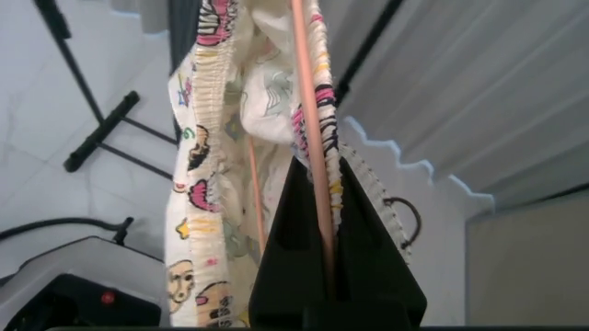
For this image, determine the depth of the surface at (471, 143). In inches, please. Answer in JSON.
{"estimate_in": 50.1}
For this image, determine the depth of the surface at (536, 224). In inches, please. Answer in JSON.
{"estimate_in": 46.6}
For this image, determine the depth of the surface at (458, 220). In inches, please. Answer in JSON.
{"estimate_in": 58.1}
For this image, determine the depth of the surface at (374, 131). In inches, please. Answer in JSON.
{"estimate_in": 56.6}
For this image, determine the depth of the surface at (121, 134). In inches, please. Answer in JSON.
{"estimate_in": 46.6}
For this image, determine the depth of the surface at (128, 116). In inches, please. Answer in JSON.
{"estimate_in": 48.3}
